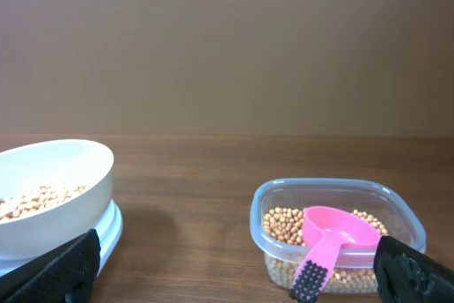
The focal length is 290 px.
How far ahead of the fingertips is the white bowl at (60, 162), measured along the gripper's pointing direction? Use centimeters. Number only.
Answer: 26.0
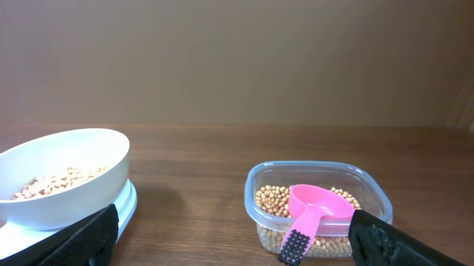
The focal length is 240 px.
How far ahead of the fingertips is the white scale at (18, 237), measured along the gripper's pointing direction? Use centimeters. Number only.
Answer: 12.9
